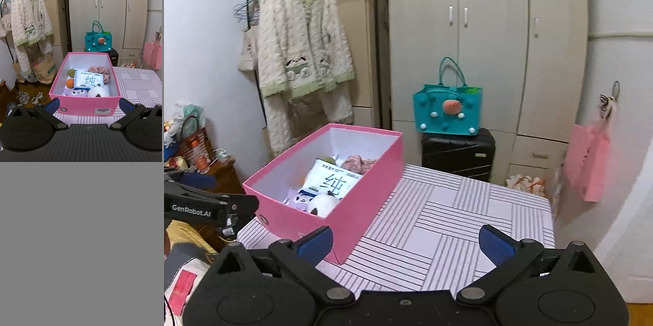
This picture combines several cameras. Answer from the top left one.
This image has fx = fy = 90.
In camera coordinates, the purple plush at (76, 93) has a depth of 34.9cm.
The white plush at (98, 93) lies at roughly 29.7cm from the camera.
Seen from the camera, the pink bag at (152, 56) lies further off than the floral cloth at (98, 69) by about 42.4cm.
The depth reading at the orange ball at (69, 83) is 40.5cm.
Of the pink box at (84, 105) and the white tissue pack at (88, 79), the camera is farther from the white tissue pack.
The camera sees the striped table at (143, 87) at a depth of 39.4cm.
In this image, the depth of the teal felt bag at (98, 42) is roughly 90.0cm.
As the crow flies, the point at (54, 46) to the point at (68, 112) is 118.0cm.
